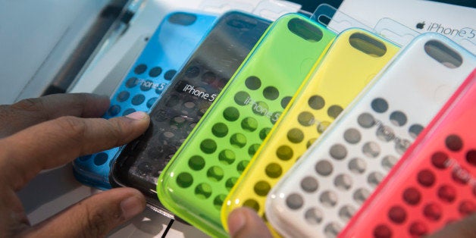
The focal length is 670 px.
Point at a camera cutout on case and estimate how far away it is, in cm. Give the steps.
Pixel: (367, 45)
Edges: (349, 37), (385, 52)
Span in pixels = √((385 − 349)² + (52 − 37)²) = 39 px
True span ≈ 2.0 cm
Depth = focal length × true span ÷ span in pixels = 670 × 2.0 ÷ 39 = 34.4 cm
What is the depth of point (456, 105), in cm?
30.1
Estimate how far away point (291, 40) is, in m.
0.356
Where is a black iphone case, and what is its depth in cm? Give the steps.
Pixel: (187, 102)
Edges: (125, 186), (248, 14)
Span in pixels = √((248 − 125)² + (186 − 14)²) = 211 px
True span ≈ 11.7 cm
Depth = focal length × true span ÷ span in pixels = 670 × 11.7 ÷ 211 = 37.2 cm
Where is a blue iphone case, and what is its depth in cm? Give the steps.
Pixel: (147, 83)
Edges: (82, 182), (192, 14)
Span in pixels = √((192 − 82)² + (182 − 14)²) = 201 px
True span ≈ 12.5 cm
Depth = focal length × true span ÷ span in pixels = 670 × 12.5 ÷ 201 = 41.7 cm
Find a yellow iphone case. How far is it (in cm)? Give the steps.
Pixel: (311, 114)
Edges: (223, 224), (374, 35)
Span in pixels = √((374 − 223)² + (224 − 35)²) = 242 px
True span ≈ 11.9 cm
Depth = focal length × true span ÷ span in pixels = 670 × 11.9 ÷ 242 = 32.9 cm
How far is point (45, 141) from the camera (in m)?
0.348
